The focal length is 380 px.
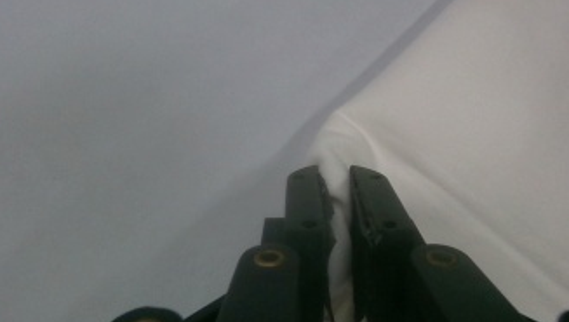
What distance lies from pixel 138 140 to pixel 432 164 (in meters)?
0.091

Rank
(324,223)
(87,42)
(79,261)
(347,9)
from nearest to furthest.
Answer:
(324,223), (79,261), (87,42), (347,9)

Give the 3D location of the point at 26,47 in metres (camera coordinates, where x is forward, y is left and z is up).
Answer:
(0.132, 0.087, 0.038)

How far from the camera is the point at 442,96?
139 mm

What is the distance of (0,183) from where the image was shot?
10.9 cm

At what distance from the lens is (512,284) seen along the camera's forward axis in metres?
0.104

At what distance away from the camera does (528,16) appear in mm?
169

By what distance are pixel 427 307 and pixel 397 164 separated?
5.1 centimetres

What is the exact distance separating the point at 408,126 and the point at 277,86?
0.155ft

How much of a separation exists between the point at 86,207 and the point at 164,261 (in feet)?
0.091

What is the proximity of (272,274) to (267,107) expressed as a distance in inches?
2.96

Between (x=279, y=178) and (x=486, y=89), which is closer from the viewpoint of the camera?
(x=279, y=178)

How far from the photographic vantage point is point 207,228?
10.9 cm

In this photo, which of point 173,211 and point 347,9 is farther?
point 347,9

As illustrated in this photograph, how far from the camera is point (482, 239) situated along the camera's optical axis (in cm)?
11.1

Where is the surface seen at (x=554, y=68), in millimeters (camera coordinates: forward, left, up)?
(158, -116, 40)

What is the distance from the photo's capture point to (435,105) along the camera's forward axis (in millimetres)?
137

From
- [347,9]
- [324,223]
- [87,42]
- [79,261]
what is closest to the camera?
[324,223]

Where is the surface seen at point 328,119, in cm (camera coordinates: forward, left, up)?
(12.5, -1.4, 1.4)

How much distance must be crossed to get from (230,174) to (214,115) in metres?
0.022

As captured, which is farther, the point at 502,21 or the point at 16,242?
the point at 502,21

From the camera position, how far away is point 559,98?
151mm

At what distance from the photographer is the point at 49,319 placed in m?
0.094
